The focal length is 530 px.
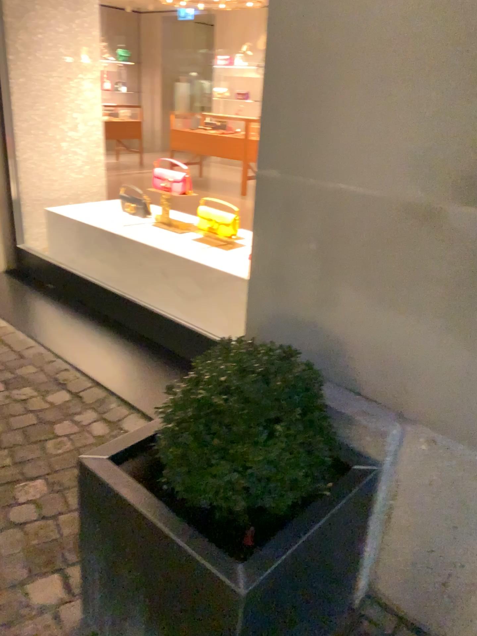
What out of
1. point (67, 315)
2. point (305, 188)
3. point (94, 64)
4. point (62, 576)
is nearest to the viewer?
point (305, 188)

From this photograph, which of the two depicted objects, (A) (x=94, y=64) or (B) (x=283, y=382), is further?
(A) (x=94, y=64)

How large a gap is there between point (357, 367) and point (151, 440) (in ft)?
1.85

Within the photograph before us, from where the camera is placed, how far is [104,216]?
345cm

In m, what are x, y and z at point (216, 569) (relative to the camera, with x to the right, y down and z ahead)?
(-0.04, 0.46, 0.94)

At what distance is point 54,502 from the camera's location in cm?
173

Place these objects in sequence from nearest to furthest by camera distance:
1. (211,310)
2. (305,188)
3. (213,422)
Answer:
(213,422) → (305,188) → (211,310)

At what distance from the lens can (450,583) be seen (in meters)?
1.30

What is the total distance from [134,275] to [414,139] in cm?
215

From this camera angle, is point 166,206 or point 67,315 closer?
point 67,315

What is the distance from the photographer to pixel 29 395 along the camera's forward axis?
2.31 metres

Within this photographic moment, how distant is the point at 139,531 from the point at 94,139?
3.45 metres

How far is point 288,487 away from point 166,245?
2000 mm

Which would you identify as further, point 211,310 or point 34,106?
point 34,106

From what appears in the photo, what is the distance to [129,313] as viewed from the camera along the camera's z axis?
9.41 ft

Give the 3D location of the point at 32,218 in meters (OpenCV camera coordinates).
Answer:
(-1.43, -0.65, 3.69)

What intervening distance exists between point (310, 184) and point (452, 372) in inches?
22.1

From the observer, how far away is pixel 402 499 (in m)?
1.33

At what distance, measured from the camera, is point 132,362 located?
2576 mm

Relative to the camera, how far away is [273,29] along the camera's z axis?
4.16 ft

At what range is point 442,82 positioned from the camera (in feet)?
3.46

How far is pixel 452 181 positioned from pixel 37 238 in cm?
326

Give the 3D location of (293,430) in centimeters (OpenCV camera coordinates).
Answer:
(12, 25, 110)
